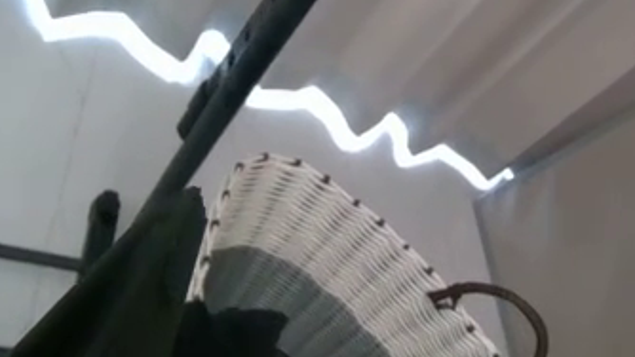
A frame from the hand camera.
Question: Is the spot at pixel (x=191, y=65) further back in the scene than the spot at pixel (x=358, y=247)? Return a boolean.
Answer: true

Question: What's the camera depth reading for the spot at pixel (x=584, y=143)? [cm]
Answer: about 127 centimeters

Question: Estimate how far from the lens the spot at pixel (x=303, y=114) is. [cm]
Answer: about 129 centimeters

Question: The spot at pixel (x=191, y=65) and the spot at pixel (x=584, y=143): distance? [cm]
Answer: about 82 centimeters

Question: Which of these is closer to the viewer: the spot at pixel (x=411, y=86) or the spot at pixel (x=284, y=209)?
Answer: the spot at pixel (x=284, y=209)

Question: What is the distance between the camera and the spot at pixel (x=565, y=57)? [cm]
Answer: about 117 centimeters

